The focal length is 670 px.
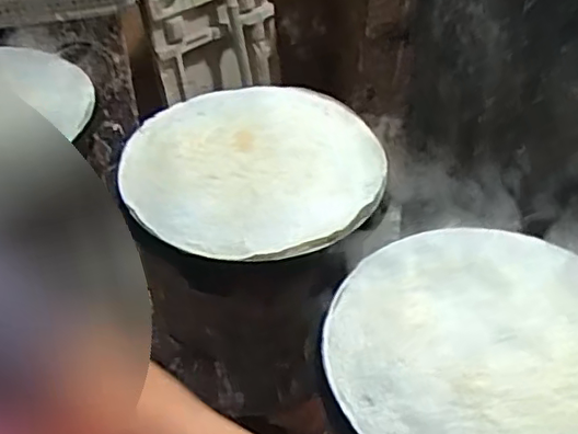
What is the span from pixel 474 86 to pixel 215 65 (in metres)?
0.659

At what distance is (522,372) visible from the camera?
71.2 cm

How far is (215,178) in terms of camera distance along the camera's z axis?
3.205ft

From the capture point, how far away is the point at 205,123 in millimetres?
1086

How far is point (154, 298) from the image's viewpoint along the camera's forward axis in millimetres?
942

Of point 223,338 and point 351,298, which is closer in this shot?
point 351,298

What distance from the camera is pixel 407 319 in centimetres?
77.4

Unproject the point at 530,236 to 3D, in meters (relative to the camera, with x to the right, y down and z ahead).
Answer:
(0.314, 0.025, 0.865)

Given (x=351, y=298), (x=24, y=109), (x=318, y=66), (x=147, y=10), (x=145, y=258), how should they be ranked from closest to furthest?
(x=351, y=298) < (x=145, y=258) < (x=24, y=109) < (x=147, y=10) < (x=318, y=66)

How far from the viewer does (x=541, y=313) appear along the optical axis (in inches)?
30.21

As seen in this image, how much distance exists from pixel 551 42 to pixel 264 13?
77.8cm

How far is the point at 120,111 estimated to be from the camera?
1.539 meters

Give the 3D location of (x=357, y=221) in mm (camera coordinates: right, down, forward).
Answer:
(91, 7, 887)

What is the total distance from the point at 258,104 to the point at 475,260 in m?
0.459

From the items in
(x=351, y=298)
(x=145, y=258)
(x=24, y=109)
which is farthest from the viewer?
(x=24, y=109)

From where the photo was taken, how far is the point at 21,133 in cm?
121.1

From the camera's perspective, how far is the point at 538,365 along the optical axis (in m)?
0.719

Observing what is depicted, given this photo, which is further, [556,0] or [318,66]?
[318,66]

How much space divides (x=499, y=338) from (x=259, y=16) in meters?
1.230

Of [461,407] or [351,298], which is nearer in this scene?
[461,407]

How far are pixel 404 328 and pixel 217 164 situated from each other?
38.9 cm

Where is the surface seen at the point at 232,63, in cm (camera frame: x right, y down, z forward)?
(-14.6, -39.8, 175.3)

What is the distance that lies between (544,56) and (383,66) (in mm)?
614
